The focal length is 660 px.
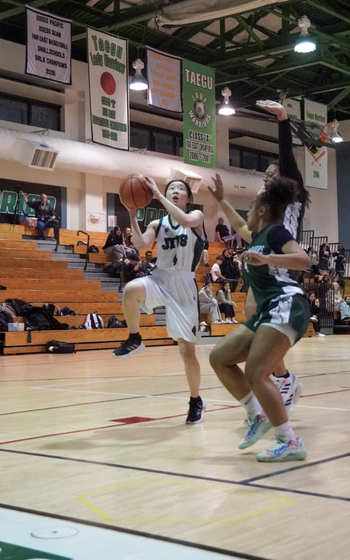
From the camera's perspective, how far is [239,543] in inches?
79.9

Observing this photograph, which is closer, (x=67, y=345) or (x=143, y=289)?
(x=143, y=289)

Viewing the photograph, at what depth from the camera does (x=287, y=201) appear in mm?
3416

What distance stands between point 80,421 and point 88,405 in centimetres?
82

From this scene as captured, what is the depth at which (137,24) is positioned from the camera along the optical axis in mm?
17620

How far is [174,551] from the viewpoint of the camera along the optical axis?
6.48 feet

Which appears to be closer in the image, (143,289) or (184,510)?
(184,510)

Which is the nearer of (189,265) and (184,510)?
(184,510)

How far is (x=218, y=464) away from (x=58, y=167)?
630 inches

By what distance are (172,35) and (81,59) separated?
9.36 ft

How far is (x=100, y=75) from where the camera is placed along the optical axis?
44.5 ft

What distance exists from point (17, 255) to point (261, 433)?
1250 cm

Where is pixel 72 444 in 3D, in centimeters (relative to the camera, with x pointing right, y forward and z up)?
(-58, 376, -93)

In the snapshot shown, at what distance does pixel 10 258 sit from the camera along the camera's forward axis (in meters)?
14.9

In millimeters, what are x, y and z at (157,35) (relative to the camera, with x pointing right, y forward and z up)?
(-488, 18995, 6998)

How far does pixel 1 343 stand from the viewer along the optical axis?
1175 centimetres

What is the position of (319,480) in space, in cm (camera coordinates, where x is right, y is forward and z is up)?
(62, 285, -86)

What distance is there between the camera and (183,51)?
1982 cm

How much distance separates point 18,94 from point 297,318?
17174 millimetres

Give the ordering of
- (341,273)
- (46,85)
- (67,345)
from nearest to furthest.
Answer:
(67,345) → (46,85) → (341,273)

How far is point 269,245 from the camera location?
3324 mm

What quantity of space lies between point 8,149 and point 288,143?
14261 mm

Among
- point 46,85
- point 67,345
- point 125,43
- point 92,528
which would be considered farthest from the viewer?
point 46,85
